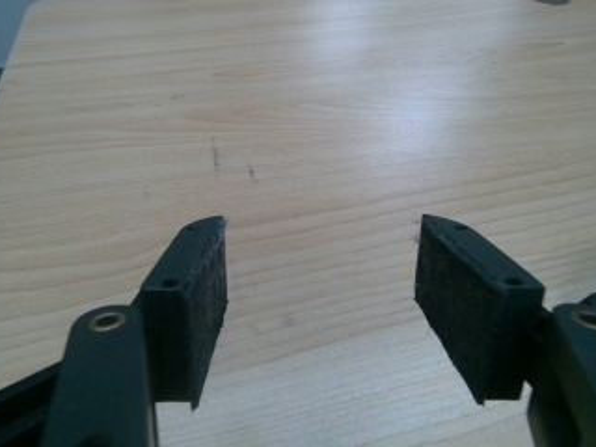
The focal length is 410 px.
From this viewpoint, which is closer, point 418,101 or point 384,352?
point 384,352

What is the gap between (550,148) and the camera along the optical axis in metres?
0.28

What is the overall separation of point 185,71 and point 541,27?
350 mm

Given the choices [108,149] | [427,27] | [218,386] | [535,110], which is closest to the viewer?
[218,386]

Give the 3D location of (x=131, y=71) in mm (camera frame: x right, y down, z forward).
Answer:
(-134, -122, 318)

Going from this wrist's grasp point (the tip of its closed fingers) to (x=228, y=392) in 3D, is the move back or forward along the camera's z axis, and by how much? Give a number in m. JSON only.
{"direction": "forward", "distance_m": 0.051}

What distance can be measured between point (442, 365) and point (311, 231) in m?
0.09

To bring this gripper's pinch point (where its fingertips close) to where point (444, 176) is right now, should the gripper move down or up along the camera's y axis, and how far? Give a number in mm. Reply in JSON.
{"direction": "up", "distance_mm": 37}

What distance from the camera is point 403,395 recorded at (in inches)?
6.63

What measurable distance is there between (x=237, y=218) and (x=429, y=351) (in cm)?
11.8

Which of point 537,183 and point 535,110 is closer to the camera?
point 537,183

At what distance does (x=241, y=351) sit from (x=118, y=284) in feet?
0.23

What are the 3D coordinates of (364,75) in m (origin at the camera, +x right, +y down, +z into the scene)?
(0.053, -0.121, 0.331)

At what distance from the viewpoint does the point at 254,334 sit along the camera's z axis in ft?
0.60

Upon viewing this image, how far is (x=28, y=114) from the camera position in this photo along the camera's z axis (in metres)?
0.28

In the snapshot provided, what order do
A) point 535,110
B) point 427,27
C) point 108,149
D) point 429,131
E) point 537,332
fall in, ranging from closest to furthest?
point 537,332
point 108,149
point 429,131
point 535,110
point 427,27

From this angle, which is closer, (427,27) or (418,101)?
(418,101)

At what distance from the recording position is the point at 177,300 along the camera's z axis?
70mm

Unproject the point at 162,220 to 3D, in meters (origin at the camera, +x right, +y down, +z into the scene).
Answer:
(-0.075, -0.001, 0.221)

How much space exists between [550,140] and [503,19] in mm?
199

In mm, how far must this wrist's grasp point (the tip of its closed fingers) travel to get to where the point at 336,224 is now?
114

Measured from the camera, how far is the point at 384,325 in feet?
0.62

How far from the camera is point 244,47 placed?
0.35 meters

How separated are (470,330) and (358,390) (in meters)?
0.10

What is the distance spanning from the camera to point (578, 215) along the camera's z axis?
24.2cm

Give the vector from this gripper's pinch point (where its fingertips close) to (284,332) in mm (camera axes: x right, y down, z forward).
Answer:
(-12, 42, 69)

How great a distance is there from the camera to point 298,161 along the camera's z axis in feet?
0.85
